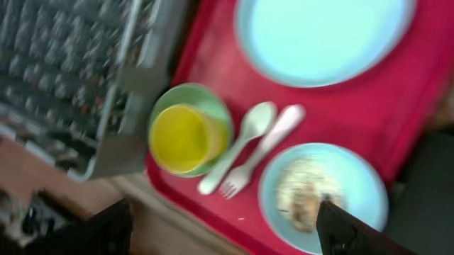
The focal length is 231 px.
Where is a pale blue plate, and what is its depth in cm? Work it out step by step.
Location: (322, 35)
Endpoints: (239, 43), (394, 43)
Size in pixels = 394 - 239 = 155 px
Actual size ≈ 17.1 cm
Depth = focal length × actual size / size in pixels = 231 × 17.1 / 155 = 25.5 cm
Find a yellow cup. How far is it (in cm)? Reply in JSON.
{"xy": [181, 138], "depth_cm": 28.3}
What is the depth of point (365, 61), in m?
0.254
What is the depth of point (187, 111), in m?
0.257
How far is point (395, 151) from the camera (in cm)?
24.8
